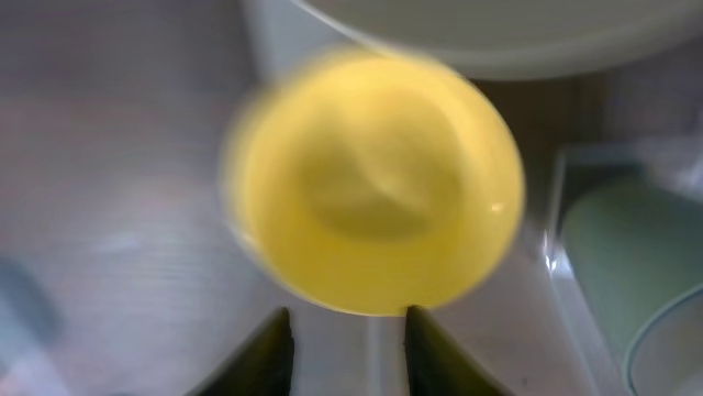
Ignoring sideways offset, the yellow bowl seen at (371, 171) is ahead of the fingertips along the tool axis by 11 centimetres.
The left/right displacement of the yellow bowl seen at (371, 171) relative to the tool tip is 1 centimetre right.
